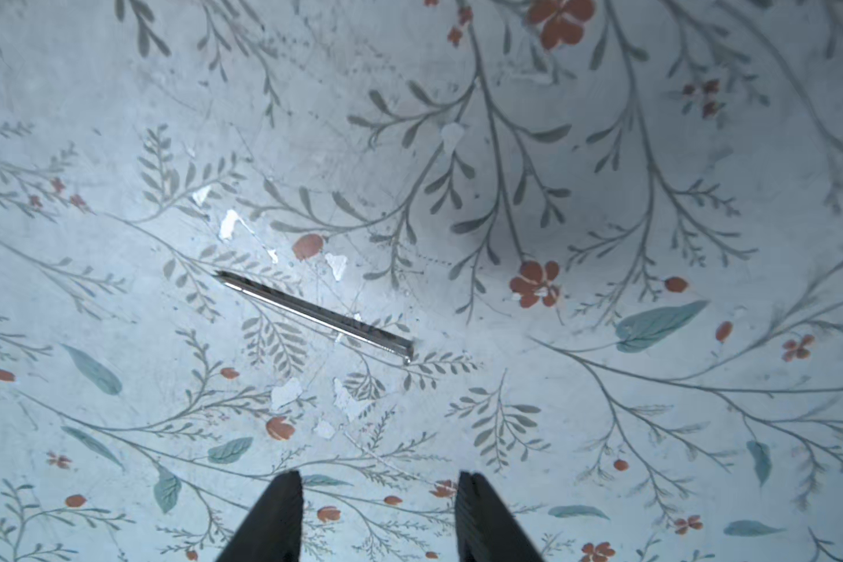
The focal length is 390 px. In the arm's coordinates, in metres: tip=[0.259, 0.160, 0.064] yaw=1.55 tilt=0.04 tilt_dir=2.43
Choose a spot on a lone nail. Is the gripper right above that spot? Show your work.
Lone nail: pixel (313, 314)
Spot straight below the gripper: (383, 345)
Gap right in the picture ≈ -0.025 m
Gap up in the picture ≈ 0.013 m
Picture right, in the arm's axes = (cos(yaw), sin(yaw)) = (cos(1.55), sin(1.55)) = (0.021, 1.000)
Picture up, in the arm's axes = (-sin(yaw), cos(yaw)) = (-1.000, 0.021)
Move = gap right × picture right + gap up × picture up = -0.025 × (0.021, 1.000) + 0.013 × (-1.000, 0.021) = (-0.014, -0.025) m
Target = tip + move = (0.259, 0.160) + (-0.014, -0.025) = (0.245, 0.135) m
Length of the move = √((-0.014)² + (-0.025)²) = 0.029 m
Lined up (within 0.02 m)? 0.029 ≥ 0.02, so no
